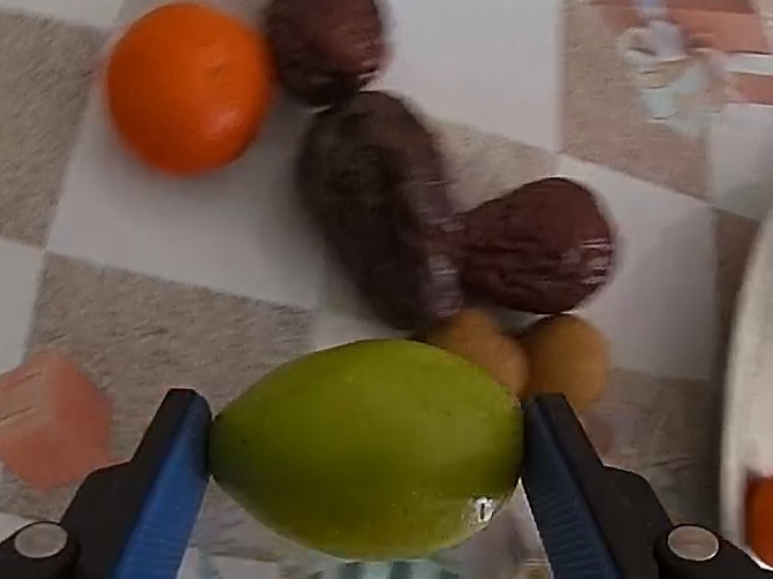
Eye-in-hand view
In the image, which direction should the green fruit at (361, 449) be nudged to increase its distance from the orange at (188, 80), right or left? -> right
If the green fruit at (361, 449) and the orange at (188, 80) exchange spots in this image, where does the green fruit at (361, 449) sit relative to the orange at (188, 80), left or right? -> left
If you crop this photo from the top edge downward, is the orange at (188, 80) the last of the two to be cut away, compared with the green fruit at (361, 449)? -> no
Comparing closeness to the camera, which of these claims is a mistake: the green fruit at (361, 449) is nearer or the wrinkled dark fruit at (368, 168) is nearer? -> the wrinkled dark fruit is nearer
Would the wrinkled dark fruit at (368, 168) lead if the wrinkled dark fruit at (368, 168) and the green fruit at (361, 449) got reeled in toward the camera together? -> no
